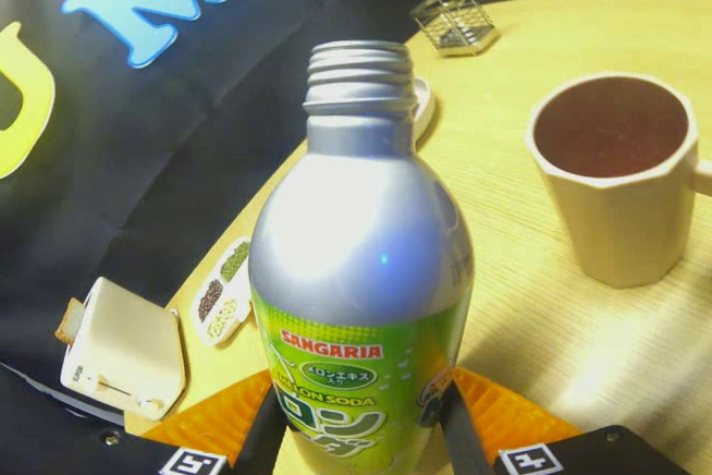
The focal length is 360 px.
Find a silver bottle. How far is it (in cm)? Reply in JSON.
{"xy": [363, 260], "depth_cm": 7.5}
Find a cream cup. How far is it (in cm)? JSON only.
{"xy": [621, 180], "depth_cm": 11.0}
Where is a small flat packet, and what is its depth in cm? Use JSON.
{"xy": [226, 293], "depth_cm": 41.2}
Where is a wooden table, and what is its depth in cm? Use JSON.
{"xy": [636, 369], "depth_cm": 14.0}
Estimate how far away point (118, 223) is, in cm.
53.3
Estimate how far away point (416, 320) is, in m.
0.08
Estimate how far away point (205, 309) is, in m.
0.42
